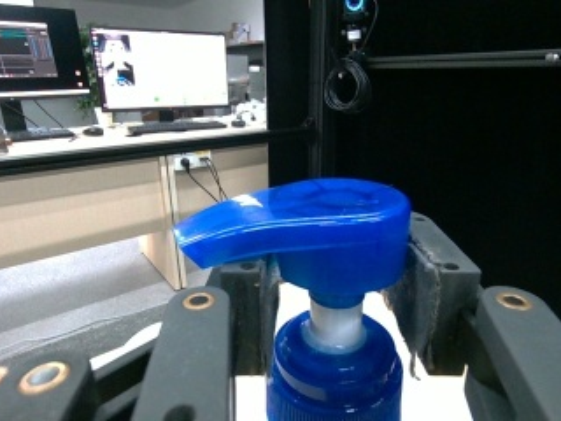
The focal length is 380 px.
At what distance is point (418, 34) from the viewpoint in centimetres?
111.4

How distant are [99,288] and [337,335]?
2.100 metres

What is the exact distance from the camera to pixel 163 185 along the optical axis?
167.0 cm

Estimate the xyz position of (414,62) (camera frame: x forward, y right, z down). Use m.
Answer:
(1.131, 0.408, -0.450)

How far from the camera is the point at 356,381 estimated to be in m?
0.088

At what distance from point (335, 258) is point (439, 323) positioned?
27mm

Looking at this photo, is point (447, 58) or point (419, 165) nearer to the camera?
point (447, 58)

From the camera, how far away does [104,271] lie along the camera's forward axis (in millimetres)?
2113

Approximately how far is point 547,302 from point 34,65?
6.798 feet

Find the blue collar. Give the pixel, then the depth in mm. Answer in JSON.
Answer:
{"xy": [333, 383], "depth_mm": 88}

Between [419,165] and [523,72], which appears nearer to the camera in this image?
[523,72]

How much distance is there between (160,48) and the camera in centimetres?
175.2

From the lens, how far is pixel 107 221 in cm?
161.6

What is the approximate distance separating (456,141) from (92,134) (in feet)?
4.748

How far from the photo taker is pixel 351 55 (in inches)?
49.56

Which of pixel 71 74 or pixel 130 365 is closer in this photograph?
pixel 130 365

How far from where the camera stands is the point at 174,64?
179.7 cm

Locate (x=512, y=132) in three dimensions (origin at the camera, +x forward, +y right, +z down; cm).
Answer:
(97.6, 62.0, -20.8)
